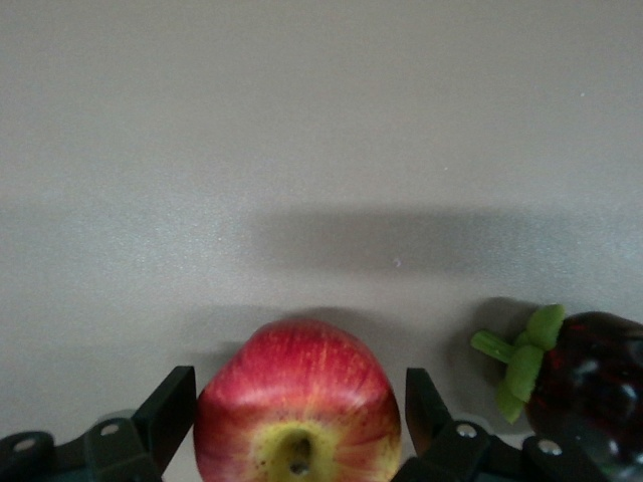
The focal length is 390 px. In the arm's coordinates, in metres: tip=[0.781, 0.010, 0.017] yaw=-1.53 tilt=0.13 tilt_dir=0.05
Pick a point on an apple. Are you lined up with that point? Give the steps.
Apple: at (297, 403)
Spot straight below the gripper: (300, 392)
Offset right in the image ~ 0.002 m
Offset up in the image ~ 0.012 m, after correcting for the viewing angle (in raw pixels, the point is below the landing spot)
Image right, in the arm's axes = (cos(yaw), sin(yaw)) = (cos(-1.53), sin(-1.53)) = (0.041, -0.999)
Image up, in the arm's axes = (-sin(yaw), cos(yaw)) = (0.999, 0.041)
Move = offset right * image right + offset up * image up = 0.002 * (0.041, -0.999) + 0.012 * (0.999, 0.041) = (0.012, -0.002) m
New position = tip + move = (0.781, 0.010) + (0.012, -0.002) = (0.793, 0.008) m
Distance to move = sqrt(0.012**2 + (-0.002)**2) = 0.012 m
Lined up (within 0.02 m)? 0.012 < 0.02, so yes
